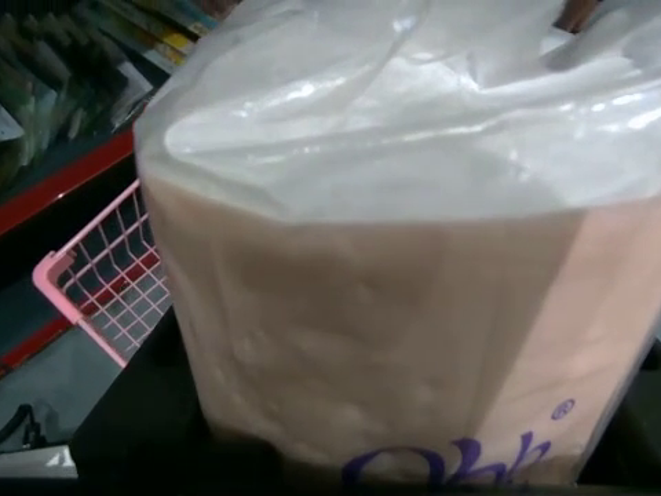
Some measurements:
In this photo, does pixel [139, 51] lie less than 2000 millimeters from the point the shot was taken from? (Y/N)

Y

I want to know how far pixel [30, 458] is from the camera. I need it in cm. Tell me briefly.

In camera coordinates, pixel [30, 458] has a depth of 84.1 centimeters.

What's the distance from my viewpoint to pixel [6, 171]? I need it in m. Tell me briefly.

In camera coordinates, pixel [6, 171] has a depth of 0.719 meters.

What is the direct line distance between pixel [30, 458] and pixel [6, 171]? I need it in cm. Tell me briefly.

In the real scene, pixel [30, 458] and pixel [6, 171] are separated by 51.8 centimeters, point to point.

